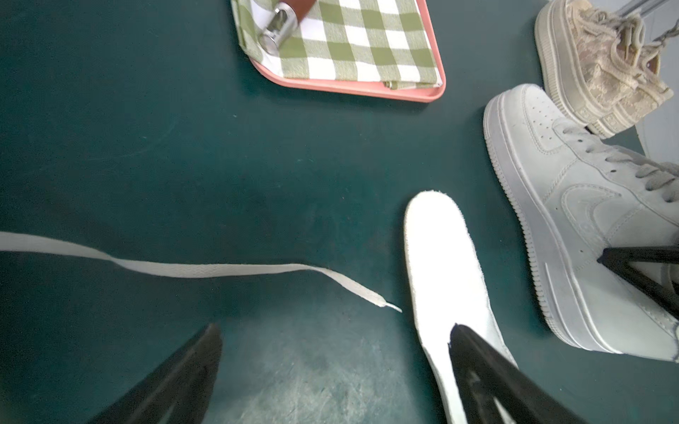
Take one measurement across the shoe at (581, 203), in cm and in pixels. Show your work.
True size ≈ 22.1 cm
Edges: (581, 125), (581, 347)
Size in the image = 347 - 125 = 222 px
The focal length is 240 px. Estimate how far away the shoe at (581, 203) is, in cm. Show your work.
Distance from the camera = focal length · true size / size in the image = 240 · 22.1 / 222 = 23.9 cm
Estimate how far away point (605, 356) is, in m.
0.28
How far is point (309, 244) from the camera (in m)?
0.19
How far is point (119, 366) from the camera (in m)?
0.13
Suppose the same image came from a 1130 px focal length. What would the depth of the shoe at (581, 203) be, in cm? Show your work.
Distance from the camera = focal length · true size / size in the image = 1130 · 22.1 / 222 = 112.5 cm
